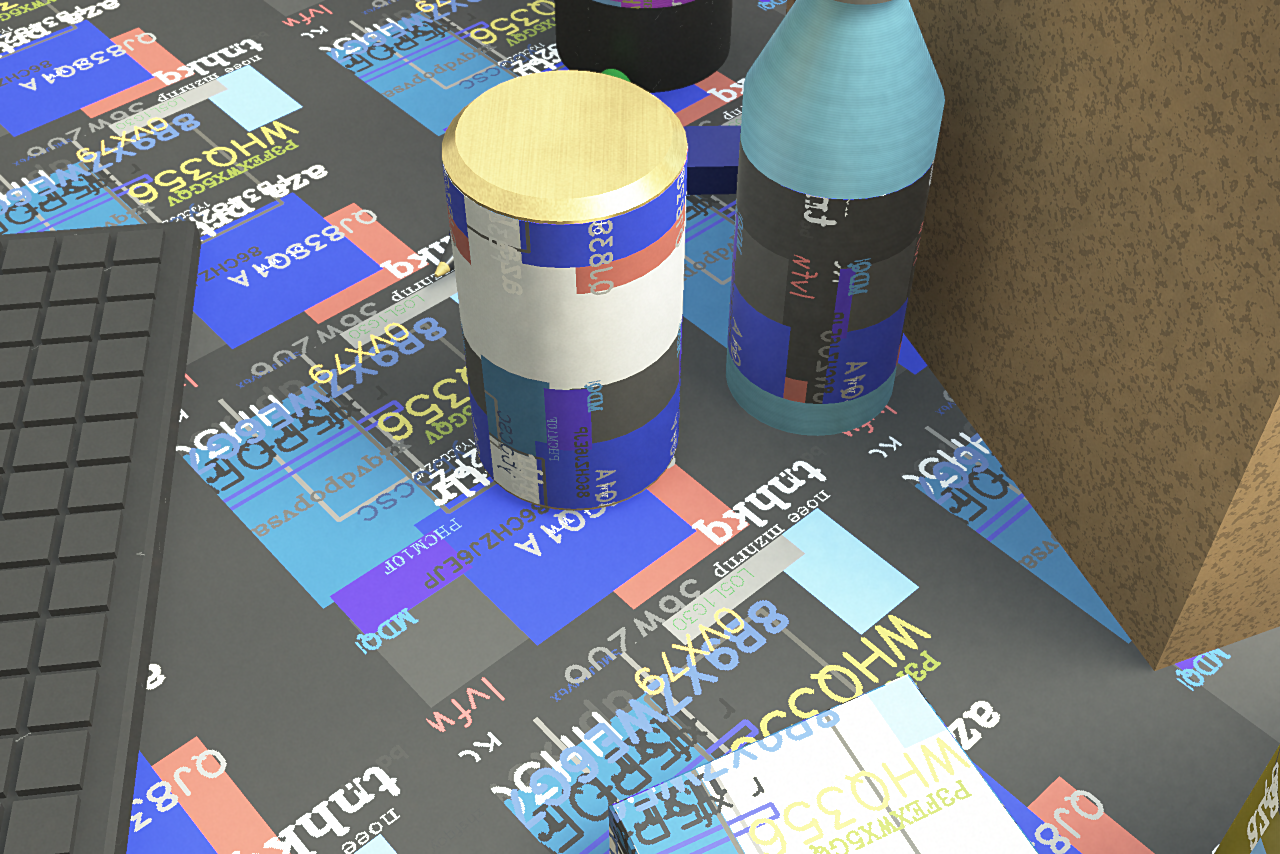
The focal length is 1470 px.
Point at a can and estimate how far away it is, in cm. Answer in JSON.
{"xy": [570, 283], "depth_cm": 38.9}
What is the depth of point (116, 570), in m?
0.428
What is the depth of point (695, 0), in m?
0.594
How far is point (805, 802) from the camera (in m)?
0.359
